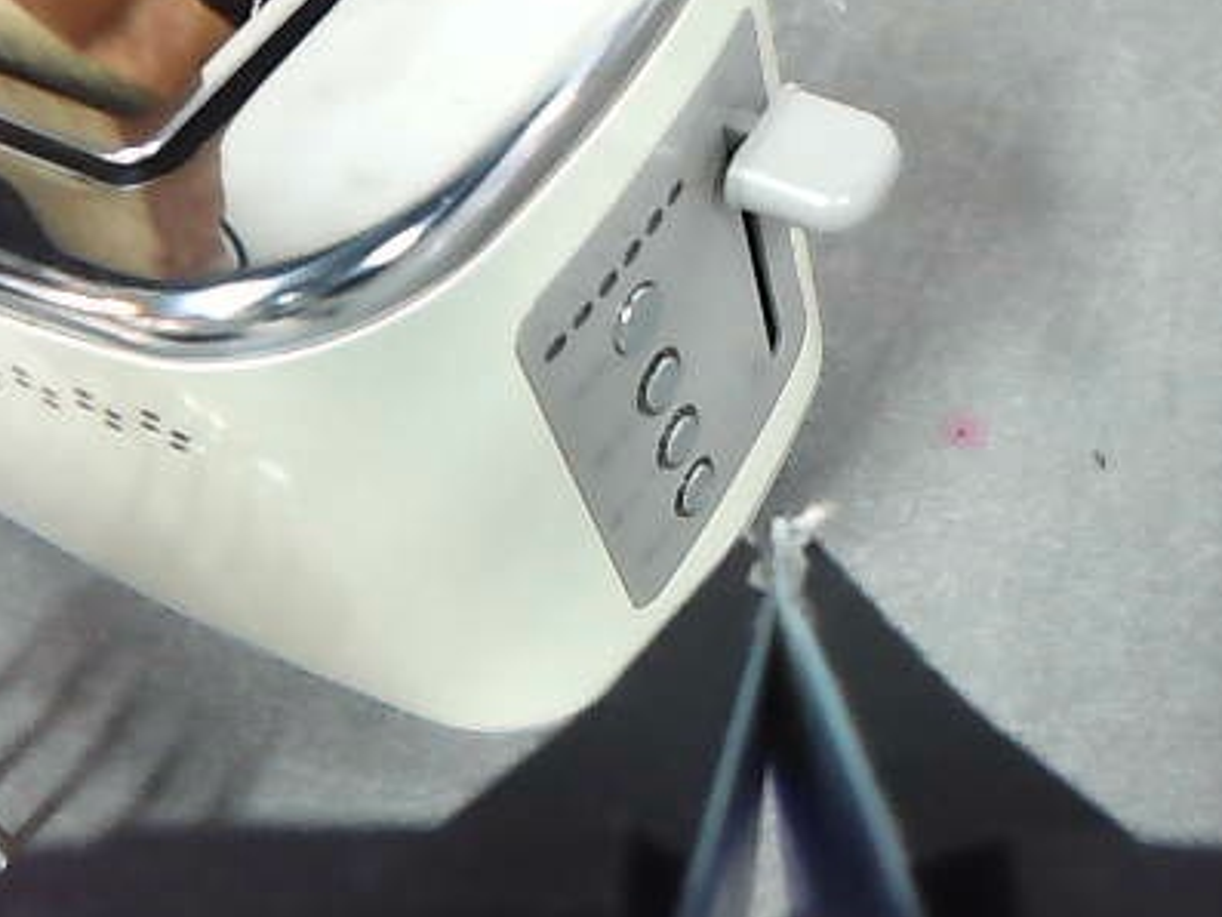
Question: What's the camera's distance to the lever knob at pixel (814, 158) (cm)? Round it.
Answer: 27 cm.

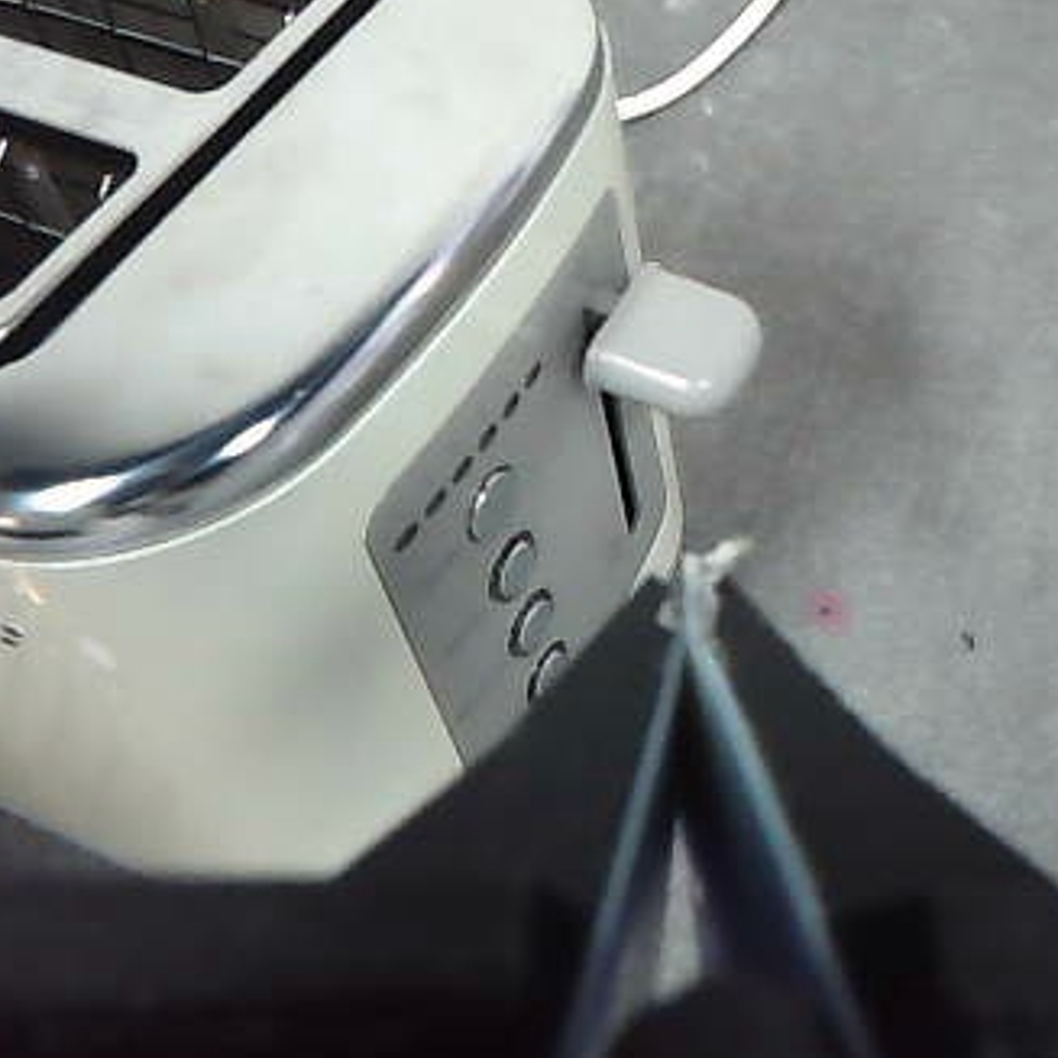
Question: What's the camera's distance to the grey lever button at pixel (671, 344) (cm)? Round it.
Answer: 28 cm.

